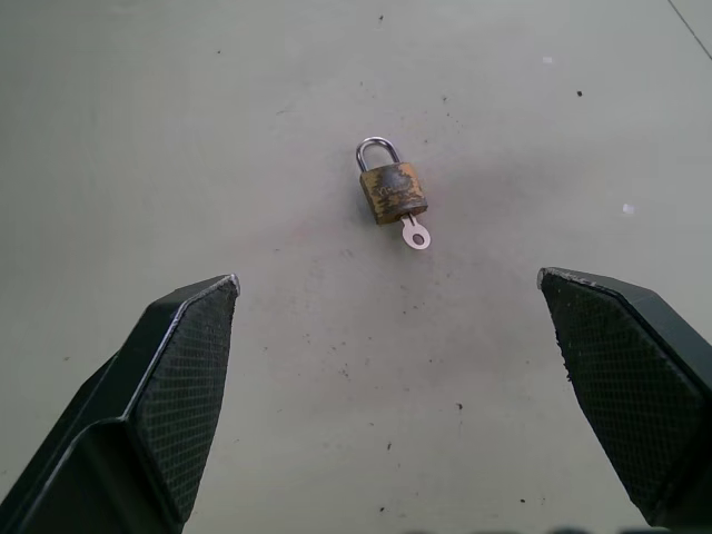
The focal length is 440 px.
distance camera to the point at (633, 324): 70 mm
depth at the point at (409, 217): 196 mm
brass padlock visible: yes
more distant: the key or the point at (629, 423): the key
